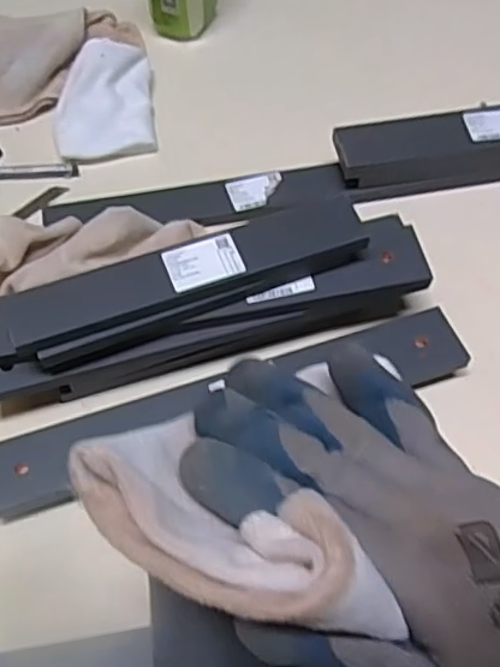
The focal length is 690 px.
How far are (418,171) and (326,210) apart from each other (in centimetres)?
18.4

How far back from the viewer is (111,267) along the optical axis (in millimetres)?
675

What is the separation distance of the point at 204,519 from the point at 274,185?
0.56 metres

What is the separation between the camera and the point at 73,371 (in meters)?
0.59

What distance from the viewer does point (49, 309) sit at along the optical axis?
2.035ft

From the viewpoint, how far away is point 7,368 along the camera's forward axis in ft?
1.90

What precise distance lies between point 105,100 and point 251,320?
37.6 centimetres

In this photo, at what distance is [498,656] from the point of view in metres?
0.21

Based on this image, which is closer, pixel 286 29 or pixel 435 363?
pixel 435 363

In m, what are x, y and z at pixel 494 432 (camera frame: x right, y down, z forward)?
(0.218, 0.088, 0.621)

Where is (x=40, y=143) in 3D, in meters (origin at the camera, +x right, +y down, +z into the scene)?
(-0.246, -0.222, 0.814)

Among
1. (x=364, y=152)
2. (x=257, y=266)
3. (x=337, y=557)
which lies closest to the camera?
(x=337, y=557)

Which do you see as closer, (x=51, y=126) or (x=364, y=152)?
(x=364, y=152)

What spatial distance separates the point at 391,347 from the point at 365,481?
400 mm

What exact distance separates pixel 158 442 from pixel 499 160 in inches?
25.46

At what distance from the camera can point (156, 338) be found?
2.004ft

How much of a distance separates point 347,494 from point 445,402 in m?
0.42

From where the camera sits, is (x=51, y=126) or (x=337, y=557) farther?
(x=51, y=126)

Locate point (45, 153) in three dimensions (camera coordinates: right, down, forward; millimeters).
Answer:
(-237, -208, 803)

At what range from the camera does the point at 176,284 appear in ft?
1.84

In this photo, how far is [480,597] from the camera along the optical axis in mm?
213

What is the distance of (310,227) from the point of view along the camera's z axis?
59.7cm

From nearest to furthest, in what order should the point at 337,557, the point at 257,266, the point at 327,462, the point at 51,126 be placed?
the point at 337,557
the point at 327,462
the point at 257,266
the point at 51,126
